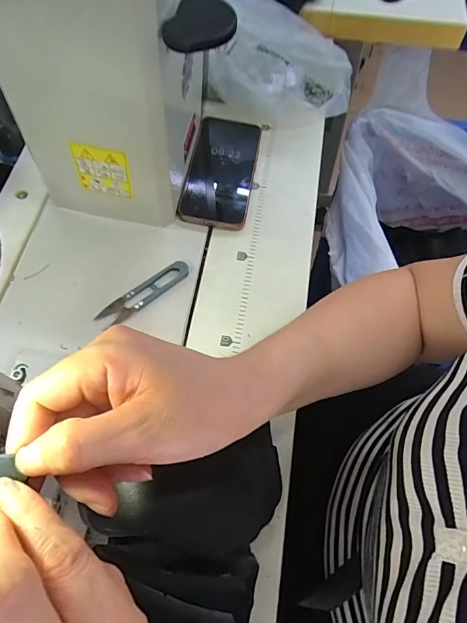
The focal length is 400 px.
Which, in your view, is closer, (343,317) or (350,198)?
(343,317)

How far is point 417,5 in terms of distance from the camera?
76.5 cm

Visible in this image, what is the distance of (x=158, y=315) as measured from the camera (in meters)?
0.405

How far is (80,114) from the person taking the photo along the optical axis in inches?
12.79

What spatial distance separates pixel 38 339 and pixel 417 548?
0.341m

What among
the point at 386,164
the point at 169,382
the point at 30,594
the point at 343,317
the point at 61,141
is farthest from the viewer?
the point at 386,164

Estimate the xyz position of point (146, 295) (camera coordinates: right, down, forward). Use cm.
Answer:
(-8.7, -1.6, 41.1)

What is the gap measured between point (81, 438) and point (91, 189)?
0.300 meters

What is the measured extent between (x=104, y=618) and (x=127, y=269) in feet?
1.058

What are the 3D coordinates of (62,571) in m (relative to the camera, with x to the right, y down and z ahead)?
(-0.061, 0.093, 0.148)

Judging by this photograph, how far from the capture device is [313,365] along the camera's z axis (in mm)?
246

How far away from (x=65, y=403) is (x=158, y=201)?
27.1 cm

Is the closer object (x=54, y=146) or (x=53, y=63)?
(x=53, y=63)

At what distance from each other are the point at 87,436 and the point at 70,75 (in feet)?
0.861

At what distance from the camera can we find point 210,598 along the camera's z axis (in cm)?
25.5

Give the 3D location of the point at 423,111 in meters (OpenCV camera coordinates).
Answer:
(0.362, -0.380, 0.751)

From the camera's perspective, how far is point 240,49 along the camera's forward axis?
1.470ft

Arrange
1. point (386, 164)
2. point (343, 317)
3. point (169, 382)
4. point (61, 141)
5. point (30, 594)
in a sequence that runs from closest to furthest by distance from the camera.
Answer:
point (30, 594) < point (169, 382) < point (343, 317) < point (61, 141) < point (386, 164)

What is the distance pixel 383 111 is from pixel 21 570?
85.9 centimetres

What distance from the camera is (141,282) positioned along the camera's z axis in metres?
0.417

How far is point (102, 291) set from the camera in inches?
16.15

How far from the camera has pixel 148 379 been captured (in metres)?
0.186
